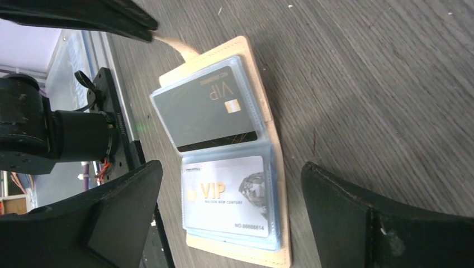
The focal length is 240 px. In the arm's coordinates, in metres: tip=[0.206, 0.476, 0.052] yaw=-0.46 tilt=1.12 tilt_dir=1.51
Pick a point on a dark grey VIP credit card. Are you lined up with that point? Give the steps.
Dark grey VIP credit card: pixel (201, 107)
Going straight down, the gripper lands at: (252, 165)
Offset right in the image: about -0.032 m
Offset up in the image: about 0.043 m
Image right, in the arm's axes = (cos(yaw), sin(yaw)) = (cos(-0.46), sin(-0.46)) = (0.896, -0.444)
Image up, in the arm's axes = (-sin(yaw), cos(yaw)) = (0.444, 0.896)
Move = offset right * image right + offset up * image up = -0.032 * (0.896, -0.444) + 0.043 * (0.444, 0.896) = (-0.010, 0.053) m
New position = tip + move = (0.206, 0.476) + (-0.010, 0.053) = (0.196, 0.529) m
Distance to move = sqrt((-0.010)^2 + 0.053^2) = 0.054 m
Lined up (within 0.02 m)? 0.054 >= 0.02, so no
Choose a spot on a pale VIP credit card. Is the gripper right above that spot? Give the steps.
Pale VIP credit card: pixel (224, 190)
Going straight down, the gripper lands at: (252, 165)
Offset right in the image: about -0.026 m
Offset up in the image: about -0.019 m
Image right, in the arm's axes = (cos(yaw), sin(yaw)) = (cos(-0.46), sin(-0.46)) = (0.896, -0.444)
Image up, in the arm's axes = (-sin(yaw), cos(yaw)) = (0.444, 0.896)
Move = offset right * image right + offset up * image up = -0.026 * (0.896, -0.444) + (-0.019) * (0.444, 0.896) = (-0.032, -0.005) m
New position = tip + move = (0.206, 0.476) + (-0.032, -0.005) = (0.174, 0.471) m
Distance to move = sqrt((-0.032)^2 + (-0.005)^2) = 0.032 m
Lined up (within 0.02 m)? 0.032 >= 0.02, so no
